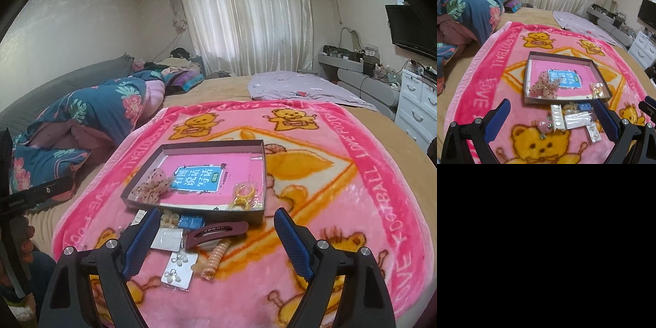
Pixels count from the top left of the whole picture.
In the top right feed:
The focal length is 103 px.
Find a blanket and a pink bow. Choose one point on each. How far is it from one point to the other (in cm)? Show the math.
Blanket: at (488, 82), depth: about 30.0 cm
Pink bow: at (546, 86), depth: about 31.7 cm
Gap in the image plane: about 20.0 cm
Depth gap = 31.7 - 30.0 = 1.7 cm
Straight-line distance = sqrt(gap in the image plane^2 + depth gap^2) = sqrt(20.0^2 + 1.7^2) = 20.1 cm
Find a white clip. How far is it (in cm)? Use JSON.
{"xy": [558, 118], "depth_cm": 23.1}
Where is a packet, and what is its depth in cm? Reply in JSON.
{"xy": [577, 120], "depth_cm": 24.9}
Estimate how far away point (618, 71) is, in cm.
53.4
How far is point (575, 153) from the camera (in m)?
0.188
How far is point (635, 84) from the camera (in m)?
0.483
